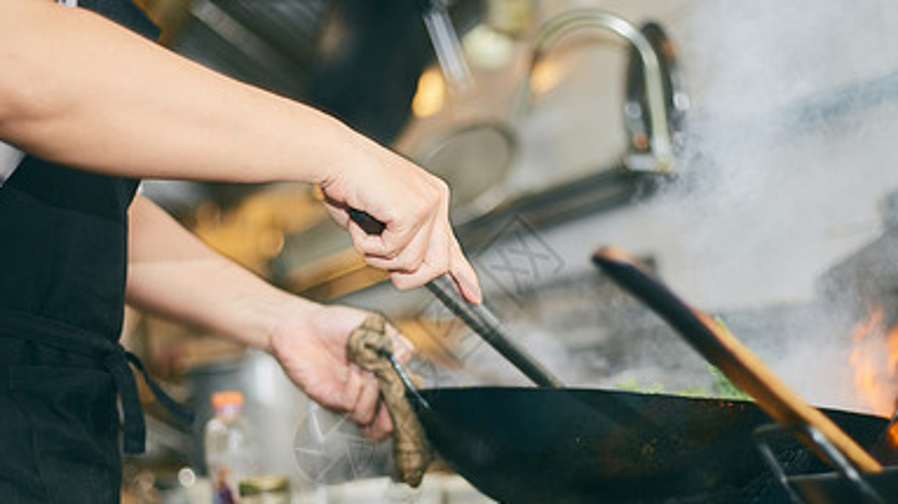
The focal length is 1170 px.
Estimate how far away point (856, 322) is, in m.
1.077
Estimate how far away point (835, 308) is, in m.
1.115
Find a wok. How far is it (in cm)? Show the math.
Pixel: (617, 458)
Endpoints: (425, 430), (875, 434)
Span in pixels = sqrt((875 - 425)**2 + (434 - 430)**2) = 450 px
Physical span ~ 30.3 cm
Depth = focal length * physical span / span in pixels = 1170 * 30.3 / 450 = 78.8 cm
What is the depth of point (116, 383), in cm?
88.0
